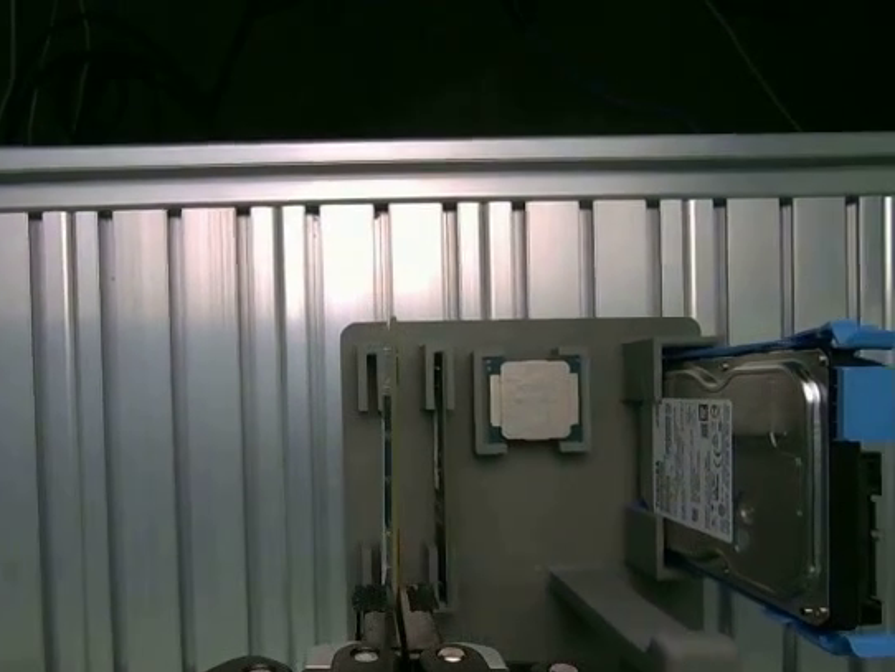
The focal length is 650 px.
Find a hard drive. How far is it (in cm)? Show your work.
Location: (783, 527)
Opposite edges: (767, 352), (767, 603)
Apparent span = 603 − 352 = 251 px
Actual span ≈ 10.0 cm
Depth = focal length × actual span ÷ apparent span = 650 × 10.0 ÷ 251 = 25.9 cm
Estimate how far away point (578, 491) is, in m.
0.37
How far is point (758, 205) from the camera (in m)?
0.38
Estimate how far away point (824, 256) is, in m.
0.38
